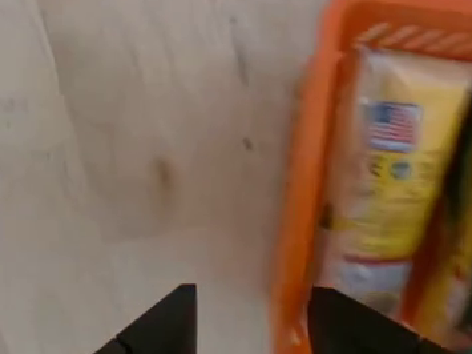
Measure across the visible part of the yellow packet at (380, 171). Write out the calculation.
Real span ≈ 3.0 cm
Endpoints: (337, 156), (437, 191)
Span in pixels = √((437 - 337)² + (191 - 156)²) = 106 px
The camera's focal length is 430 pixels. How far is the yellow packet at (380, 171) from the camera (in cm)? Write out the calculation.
Distance = focal length · real span / span in pixels = 430 · 3.0 / 106 = 12.2 cm
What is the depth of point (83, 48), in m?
0.136
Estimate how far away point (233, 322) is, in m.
0.172
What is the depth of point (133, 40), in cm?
13.8
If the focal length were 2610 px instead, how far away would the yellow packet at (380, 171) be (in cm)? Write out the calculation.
Distance = focal length · real span / span in pixels = 2610 · 3.0 / 106 = 73.9 cm
